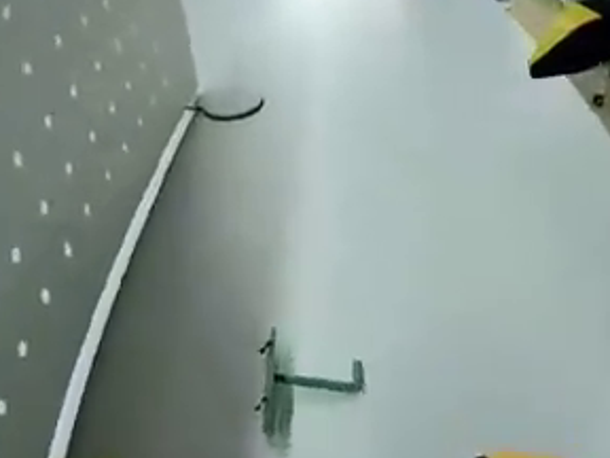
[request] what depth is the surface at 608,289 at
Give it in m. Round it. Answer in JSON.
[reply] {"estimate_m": 0.21}
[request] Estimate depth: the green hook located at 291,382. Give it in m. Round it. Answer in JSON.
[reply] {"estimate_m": 0.18}
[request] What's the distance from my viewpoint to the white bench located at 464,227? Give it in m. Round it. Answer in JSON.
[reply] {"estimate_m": 0.25}
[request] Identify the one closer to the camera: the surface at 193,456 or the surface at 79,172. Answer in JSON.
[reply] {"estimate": "surface at 193,456"}
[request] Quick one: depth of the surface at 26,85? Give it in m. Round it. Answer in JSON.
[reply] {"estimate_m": 0.15}
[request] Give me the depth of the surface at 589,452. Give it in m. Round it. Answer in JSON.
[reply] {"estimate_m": 0.15}
